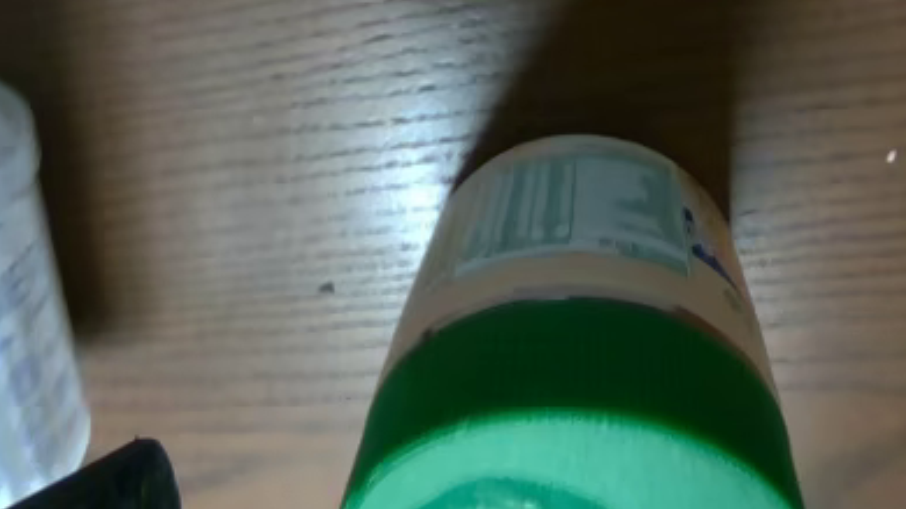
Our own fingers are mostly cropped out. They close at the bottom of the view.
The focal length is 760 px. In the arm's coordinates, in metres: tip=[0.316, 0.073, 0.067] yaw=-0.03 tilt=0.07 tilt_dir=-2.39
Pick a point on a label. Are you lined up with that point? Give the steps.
Label: at (579, 219)
Spot straight below the gripper: (541, 503)
Gap right in the image ≈ 0.003 m
Gap up in the image ≈ 0.019 m
Image right, in the arm's axes = (cos(yaw), sin(yaw)) = (cos(-0.03), sin(-0.03)) = (1.000, -0.030)
Image up, in the arm's axes = (-sin(yaw), cos(yaw)) = (0.030, 1.000)
Move = gap right × image right + gap up × image up = 0.003 × (1.000, -0.030) + 0.019 × (0.030, 1.000) = (0.004, 0.019) m
Goal = tip + move = (0.316, 0.073) + (0.004, 0.019) = (0.320, 0.092) m
Length of the move = √(0.004² + 0.019²) = 0.019 m
Lined up (within 0.02 m)? 0.019 < 0.02, so yes
